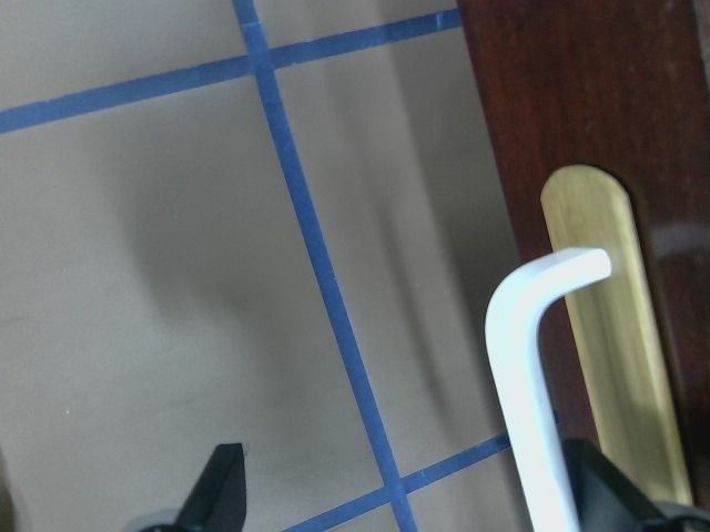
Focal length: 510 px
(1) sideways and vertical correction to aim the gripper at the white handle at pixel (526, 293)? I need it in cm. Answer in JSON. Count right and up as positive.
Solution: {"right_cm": 3, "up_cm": 5}
